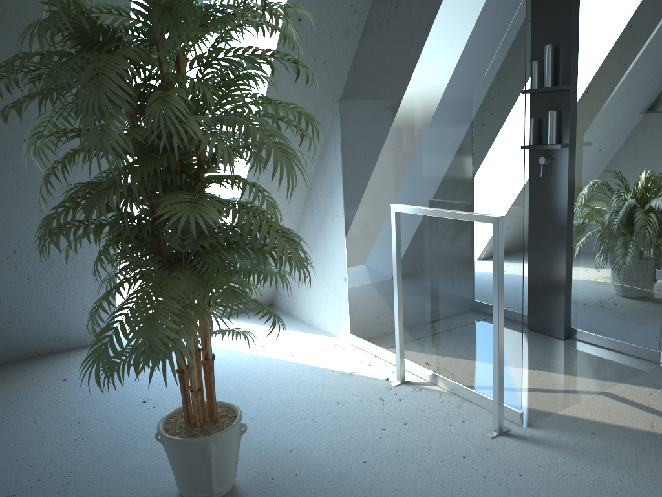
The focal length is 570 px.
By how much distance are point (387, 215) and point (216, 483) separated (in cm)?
149

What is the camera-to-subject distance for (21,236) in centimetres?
272

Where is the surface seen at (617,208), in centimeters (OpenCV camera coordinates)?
(144, -20, 288)

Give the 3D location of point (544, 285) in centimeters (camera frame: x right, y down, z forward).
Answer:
(121, 21, 325)

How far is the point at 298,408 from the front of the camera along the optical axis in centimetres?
255

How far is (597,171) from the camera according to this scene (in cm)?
295

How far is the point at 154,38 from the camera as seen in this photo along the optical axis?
5.53ft

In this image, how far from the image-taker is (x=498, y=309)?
84.3 inches

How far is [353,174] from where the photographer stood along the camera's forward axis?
3042 millimetres

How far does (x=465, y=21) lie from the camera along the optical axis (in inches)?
88.3

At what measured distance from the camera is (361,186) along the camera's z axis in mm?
2994

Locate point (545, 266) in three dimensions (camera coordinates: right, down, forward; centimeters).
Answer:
(121, 10, 323)

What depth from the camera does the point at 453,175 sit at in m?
2.42

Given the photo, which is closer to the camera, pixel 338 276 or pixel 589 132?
pixel 589 132

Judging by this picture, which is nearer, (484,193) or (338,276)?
(484,193)

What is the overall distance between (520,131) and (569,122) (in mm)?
1057

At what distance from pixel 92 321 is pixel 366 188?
153cm

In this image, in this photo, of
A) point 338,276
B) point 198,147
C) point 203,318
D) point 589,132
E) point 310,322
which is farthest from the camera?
point 310,322

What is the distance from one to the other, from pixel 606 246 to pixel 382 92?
1.40m

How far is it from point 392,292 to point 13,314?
2.01m

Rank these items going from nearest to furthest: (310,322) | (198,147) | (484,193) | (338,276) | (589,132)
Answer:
1. (198,147)
2. (484,193)
3. (589,132)
4. (338,276)
5. (310,322)

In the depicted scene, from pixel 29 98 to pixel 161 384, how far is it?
1.76m

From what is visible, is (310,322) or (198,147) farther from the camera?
(310,322)
